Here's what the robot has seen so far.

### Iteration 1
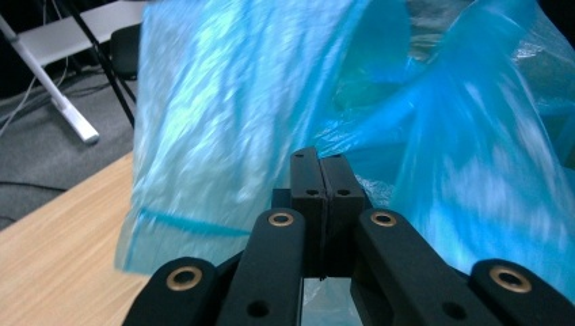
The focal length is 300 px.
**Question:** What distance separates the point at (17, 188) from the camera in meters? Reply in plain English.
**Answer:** About 1.22 meters from the camera.

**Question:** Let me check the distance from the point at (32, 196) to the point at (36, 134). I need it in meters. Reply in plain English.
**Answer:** 0.44 meters


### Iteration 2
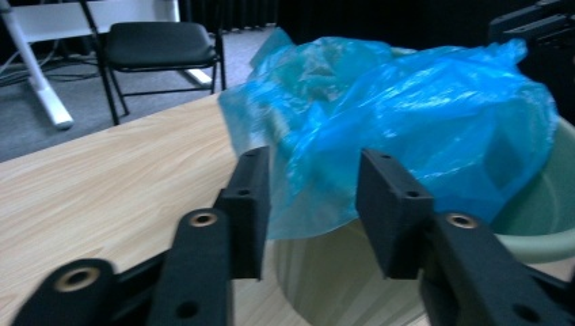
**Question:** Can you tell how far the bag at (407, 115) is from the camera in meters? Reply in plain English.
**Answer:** Somewhere near 0.16 meters.

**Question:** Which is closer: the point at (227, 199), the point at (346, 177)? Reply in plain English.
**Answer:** The point at (227, 199), I think.

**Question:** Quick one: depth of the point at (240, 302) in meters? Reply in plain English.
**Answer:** 0.28 meters from the camera.

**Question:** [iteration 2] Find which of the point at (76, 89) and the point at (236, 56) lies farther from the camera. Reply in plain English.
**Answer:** The point at (236, 56) is the more distant one.

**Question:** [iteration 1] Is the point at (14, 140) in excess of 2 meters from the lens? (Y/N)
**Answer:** N.

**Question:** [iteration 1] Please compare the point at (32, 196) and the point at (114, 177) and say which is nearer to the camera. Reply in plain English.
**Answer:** The point at (114, 177), by the look of it.

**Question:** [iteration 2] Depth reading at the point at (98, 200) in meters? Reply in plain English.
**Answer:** I'd estimate 0.35 meters.

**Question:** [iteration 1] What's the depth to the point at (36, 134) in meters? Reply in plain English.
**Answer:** The point at (36, 134) sits about 1.45 meters away.

